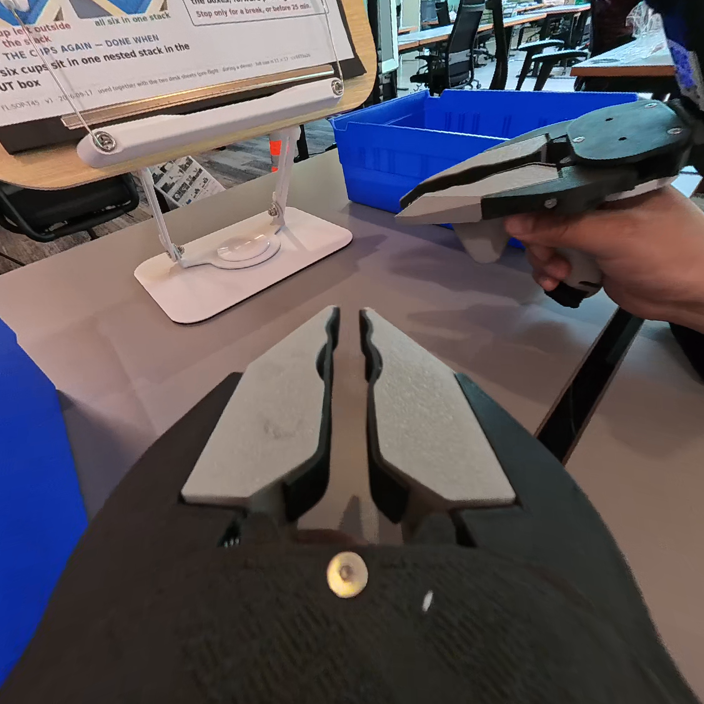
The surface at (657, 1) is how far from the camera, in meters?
Looking through the camera, the surface at (657, 1) is about 0.142 m away.
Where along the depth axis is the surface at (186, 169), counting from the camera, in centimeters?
The distance from the camera to the surface at (186, 169) is 201.3 cm.
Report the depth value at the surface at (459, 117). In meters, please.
The distance between the lens and the surface at (459, 117) is 0.486 m.
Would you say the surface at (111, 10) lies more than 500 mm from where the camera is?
no
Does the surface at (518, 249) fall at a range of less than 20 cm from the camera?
no
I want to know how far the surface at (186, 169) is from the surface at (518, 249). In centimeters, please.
The 3D distance between the surface at (186, 169) and the surface at (518, 249) comes to 228.3 cm.
